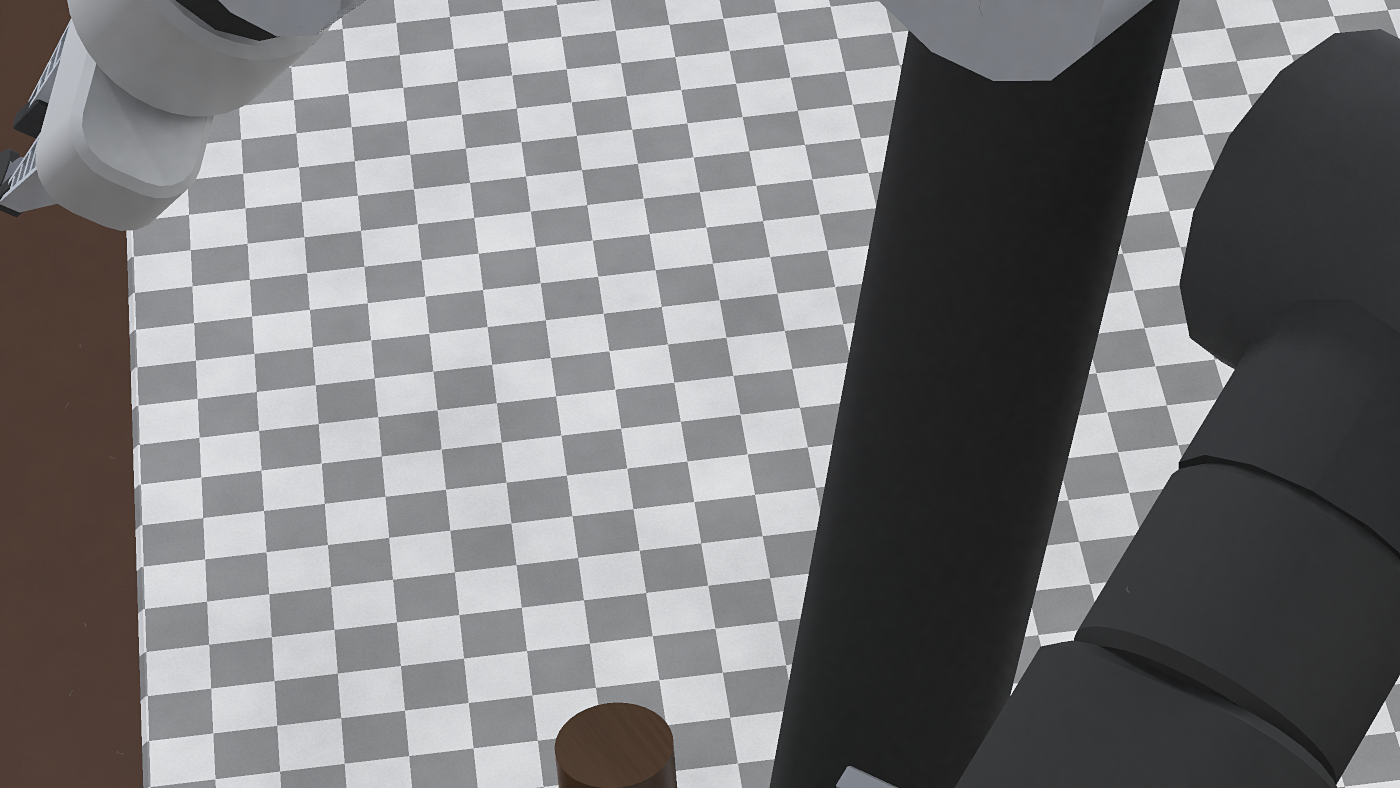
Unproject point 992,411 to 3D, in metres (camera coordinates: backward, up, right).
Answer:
(-1.144, -0.004, 0.073)

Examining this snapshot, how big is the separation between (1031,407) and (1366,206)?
17.8 cm

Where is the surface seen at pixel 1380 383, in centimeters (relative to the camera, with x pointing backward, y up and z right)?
(-97.5, 0.2, 14.4)

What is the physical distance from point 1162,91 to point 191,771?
50.7cm

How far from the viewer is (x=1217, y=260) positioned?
1.009 meters

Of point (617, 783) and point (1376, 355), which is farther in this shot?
point (617, 783)

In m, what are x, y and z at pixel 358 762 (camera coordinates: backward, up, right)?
(-1.576, -0.126, -0.117)

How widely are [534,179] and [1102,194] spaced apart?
0.737 meters

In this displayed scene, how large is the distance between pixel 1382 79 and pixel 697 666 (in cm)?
63.7

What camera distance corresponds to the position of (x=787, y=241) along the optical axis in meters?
1.775

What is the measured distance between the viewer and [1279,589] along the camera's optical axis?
3.151 feet

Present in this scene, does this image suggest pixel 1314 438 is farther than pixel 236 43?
No

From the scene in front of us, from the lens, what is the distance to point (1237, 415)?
986 millimetres

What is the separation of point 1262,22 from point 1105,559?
32.3 cm

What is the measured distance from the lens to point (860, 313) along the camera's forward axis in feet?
3.790

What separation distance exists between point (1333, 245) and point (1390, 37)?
0.213 feet

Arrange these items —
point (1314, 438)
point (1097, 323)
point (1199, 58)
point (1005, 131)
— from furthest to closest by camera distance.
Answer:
point (1199, 58), point (1097, 323), point (1005, 131), point (1314, 438)

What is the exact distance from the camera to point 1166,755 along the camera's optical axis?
95.3cm

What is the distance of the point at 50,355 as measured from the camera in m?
2.854

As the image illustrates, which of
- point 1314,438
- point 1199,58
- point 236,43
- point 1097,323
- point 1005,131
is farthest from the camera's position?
point 1199,58

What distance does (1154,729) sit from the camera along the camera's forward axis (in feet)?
3.138

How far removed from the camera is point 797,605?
1.622m

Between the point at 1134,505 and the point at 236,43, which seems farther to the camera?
the point at 1134,505
